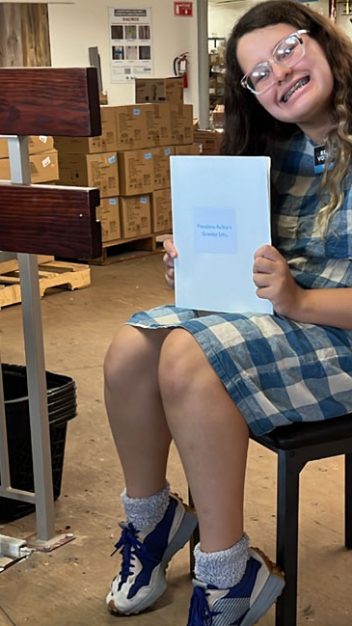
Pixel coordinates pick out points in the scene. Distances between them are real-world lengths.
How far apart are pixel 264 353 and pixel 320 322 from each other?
0.37 feet

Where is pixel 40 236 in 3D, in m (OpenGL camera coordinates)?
(-0.23, 0.13, -1.84)

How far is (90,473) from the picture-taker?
2.96 m

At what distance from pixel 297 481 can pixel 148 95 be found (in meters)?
8.70

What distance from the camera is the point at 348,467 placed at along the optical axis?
2.31 meters

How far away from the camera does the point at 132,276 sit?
6.69 meters

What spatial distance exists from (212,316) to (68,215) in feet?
0.99

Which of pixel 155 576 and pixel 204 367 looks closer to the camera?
pixel 204 367

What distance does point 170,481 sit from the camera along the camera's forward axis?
293cm

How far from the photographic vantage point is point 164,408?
1.88 metres

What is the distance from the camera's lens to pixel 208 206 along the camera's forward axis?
6.16 feet

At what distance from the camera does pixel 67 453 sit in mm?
3136

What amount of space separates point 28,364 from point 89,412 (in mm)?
1280

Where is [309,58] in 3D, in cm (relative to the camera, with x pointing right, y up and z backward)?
(24, 45, -190)

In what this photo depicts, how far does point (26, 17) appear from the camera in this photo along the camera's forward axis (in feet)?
36.1

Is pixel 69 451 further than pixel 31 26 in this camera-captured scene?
No

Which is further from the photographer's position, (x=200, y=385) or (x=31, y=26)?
(x=31, y=26)

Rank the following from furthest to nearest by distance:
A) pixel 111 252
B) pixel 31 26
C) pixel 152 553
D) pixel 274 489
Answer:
pixel 31 26 > pixel 111 252 > pixel 274 489 > pixel 152 553

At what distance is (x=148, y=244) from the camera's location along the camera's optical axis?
25.7 ft

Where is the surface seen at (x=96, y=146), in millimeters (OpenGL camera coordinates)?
(-532, 1123, -7292)

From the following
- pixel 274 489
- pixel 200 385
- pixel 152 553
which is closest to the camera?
pixel 200 385

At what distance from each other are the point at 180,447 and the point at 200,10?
34.9 feet

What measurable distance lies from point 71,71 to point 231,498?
2.53ft
